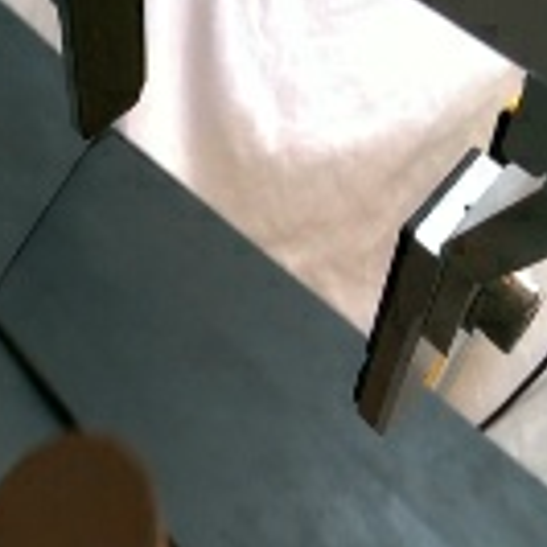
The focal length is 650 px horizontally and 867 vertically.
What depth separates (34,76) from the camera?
560mm

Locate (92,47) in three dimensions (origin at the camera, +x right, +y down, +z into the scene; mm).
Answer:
(-42, -39, 149)

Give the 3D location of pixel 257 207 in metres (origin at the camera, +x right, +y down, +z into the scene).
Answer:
(-0.018, -0.048, 0.653)

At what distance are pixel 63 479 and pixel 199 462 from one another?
0.269m

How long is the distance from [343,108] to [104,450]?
524 mm

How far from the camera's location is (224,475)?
0.395 meters

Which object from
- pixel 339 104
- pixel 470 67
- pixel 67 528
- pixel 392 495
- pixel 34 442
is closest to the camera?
pixel 67 528

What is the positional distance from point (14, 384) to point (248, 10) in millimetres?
405

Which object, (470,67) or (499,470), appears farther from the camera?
(470,67)

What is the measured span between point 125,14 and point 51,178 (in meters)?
0.437

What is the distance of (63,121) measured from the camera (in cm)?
58.8

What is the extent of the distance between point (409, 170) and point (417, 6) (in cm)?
11.4

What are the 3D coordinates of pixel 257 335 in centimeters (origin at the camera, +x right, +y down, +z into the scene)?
(-1.3, 3.4, 47.4)

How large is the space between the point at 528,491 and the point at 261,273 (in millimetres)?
223

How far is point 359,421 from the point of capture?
0.434m

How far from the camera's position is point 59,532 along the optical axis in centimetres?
12.9

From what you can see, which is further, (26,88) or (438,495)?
(26,88)

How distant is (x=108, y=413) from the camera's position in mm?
417

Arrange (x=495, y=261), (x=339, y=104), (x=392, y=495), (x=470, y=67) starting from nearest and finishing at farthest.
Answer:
(x=495, y=261), (x=392, y=495), (x=470, y=67), (x=339, y=104)

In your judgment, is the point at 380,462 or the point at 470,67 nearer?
the point at 380,462

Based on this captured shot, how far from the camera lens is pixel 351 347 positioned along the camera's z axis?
1.568 feet

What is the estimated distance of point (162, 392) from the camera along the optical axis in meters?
0.431

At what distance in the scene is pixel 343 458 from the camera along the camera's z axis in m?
0.414
